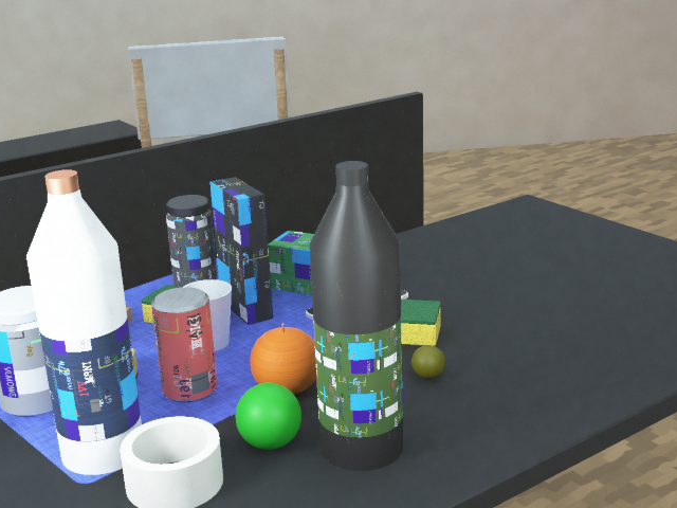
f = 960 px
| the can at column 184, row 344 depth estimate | 108.6cm |
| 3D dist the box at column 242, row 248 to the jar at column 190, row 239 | 13.7cm |
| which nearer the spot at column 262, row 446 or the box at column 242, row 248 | the spot at column 262, row 446 |
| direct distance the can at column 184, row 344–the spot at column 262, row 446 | 16.3cm |
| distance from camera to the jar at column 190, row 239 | 137.1cm |
